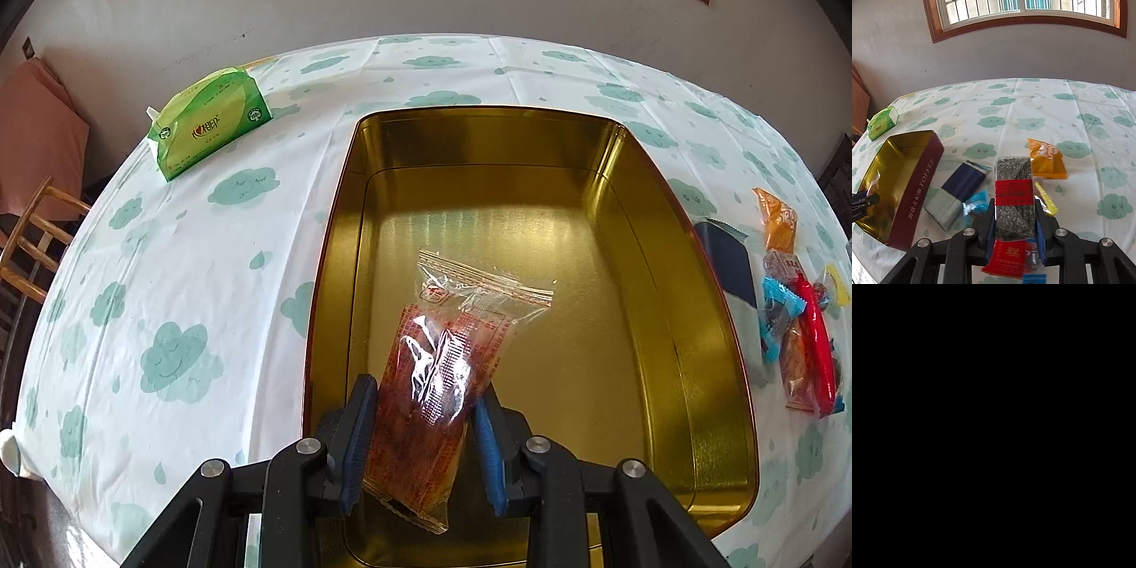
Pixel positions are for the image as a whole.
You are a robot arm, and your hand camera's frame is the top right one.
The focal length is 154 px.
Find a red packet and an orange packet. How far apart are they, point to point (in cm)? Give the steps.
Red packet: pixel (1009, 259), depth ≈ 14.8 cm
Orange packet: pixel (1046, 161), depth ≈ 23.6 cm
Offset across the image ≈ 12.3 cm
Depth offset = 23.6 - 14.8 = 8.8 cm
Total distance = √(offset across the image² + depth offset²) = √(12.3² + 8.8²) = 15.1 cm
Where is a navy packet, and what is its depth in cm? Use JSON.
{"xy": [960, 189], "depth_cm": 22.7}
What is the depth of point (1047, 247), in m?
0.07
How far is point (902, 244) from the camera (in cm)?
17.1
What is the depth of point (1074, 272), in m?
0.05
